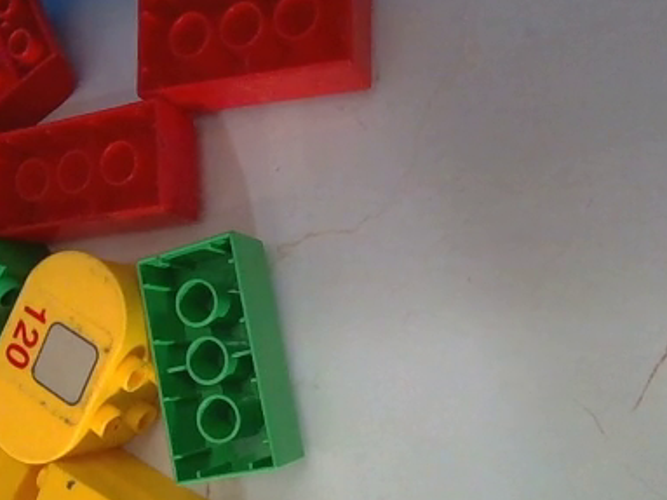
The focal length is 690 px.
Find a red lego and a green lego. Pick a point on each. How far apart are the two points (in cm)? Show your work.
Red lego: at (267, 32), depth ≈ 18.1 cm
Green lego: at (229, 403), depth ≈ 18.9 cm
Gap across the image ≈ 10.0 cm
Depth gap = 18.9 − 18.1 = 0.8 cm
Total distance = √(gap across the image² + depth gap²) = √(10.0² + 0.8²) = 10.0 cm
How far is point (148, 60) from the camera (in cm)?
19.2
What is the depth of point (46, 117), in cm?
23.3
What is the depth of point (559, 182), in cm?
17.3
